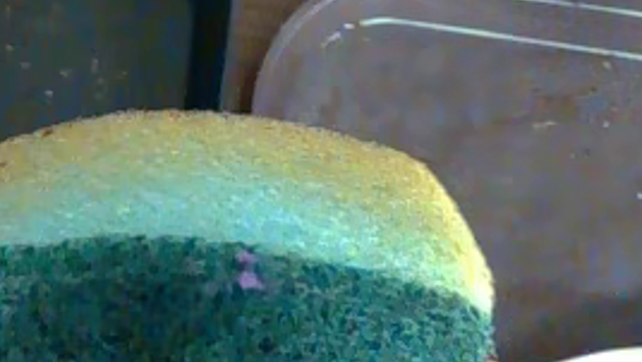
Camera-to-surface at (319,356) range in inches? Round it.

That's 3 inches.

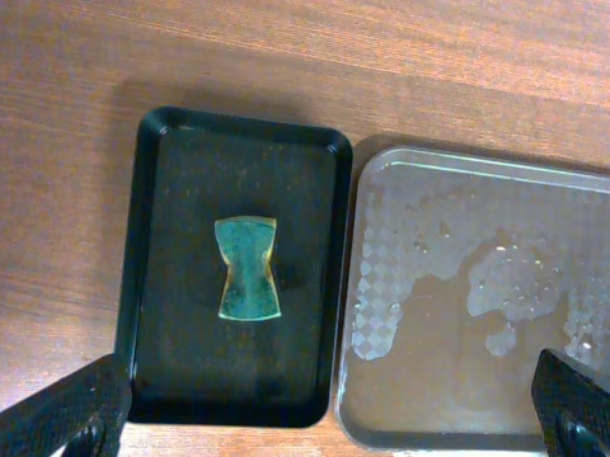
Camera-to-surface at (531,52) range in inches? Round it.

That's 17 inches.

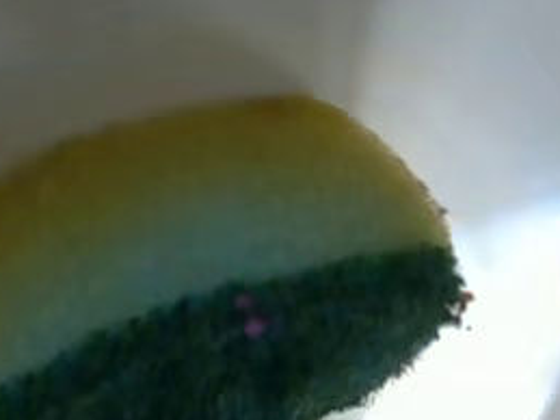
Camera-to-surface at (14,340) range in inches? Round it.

That's 3 inches.

